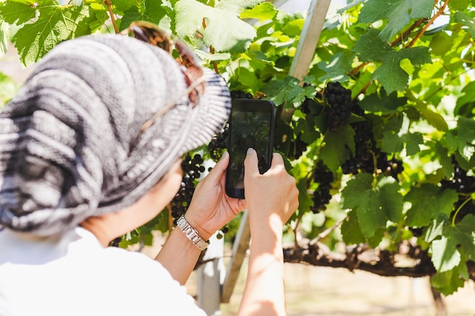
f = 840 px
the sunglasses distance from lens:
1.03 meters
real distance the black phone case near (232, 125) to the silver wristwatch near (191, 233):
0.17 meters
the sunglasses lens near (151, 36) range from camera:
1.00 meters
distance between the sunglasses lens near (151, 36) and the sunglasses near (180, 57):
0.05 meters
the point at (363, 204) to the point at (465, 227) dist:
0.20 meters
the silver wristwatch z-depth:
1.23 meters
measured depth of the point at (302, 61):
1.45 meters
